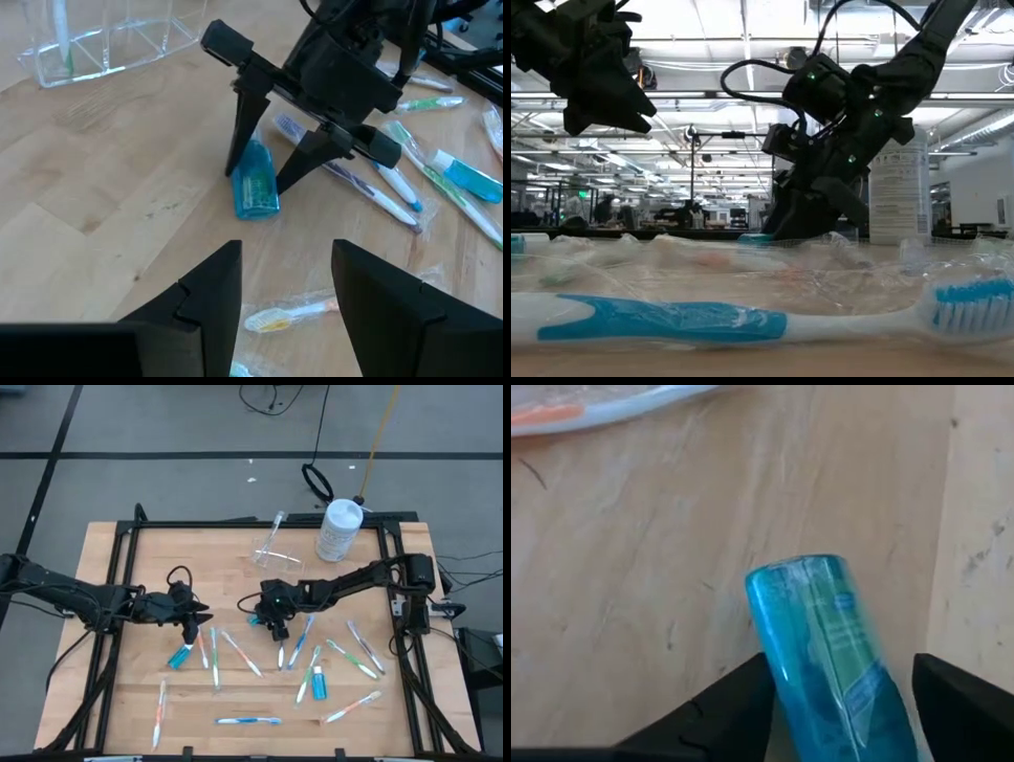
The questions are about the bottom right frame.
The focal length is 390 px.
how much to nudge the hand left or right for the blue tube at (832,660)
Give it in cm. Return JSON. Use signs: + is left. -> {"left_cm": 0.5}
Vertically, in the tool's frame, how far is it from the tool tip's line to the blue tube at (832,660) in cm? Return JSON. Use signs: + is up. -> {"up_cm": 1.5}
